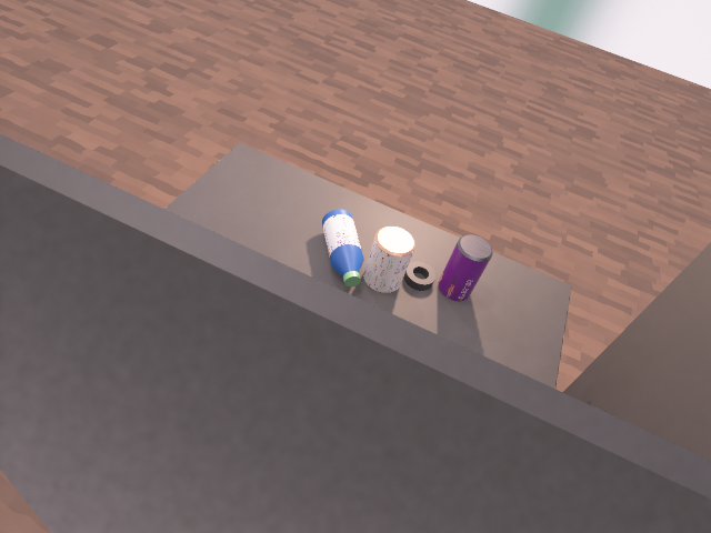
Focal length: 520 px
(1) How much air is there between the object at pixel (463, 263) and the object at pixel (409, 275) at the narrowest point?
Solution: 9 mm
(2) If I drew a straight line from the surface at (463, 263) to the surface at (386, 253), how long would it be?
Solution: 143 mm
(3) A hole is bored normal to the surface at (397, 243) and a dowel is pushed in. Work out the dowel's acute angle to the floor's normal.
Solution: 0°
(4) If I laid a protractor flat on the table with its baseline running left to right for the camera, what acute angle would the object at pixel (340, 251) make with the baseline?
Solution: 78°
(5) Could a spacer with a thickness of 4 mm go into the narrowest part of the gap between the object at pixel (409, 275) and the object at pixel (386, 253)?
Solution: yes
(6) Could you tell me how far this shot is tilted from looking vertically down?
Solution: 44°
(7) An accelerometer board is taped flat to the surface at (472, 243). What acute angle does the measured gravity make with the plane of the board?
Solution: 90°
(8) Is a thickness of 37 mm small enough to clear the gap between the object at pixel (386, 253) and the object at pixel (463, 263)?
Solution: yes
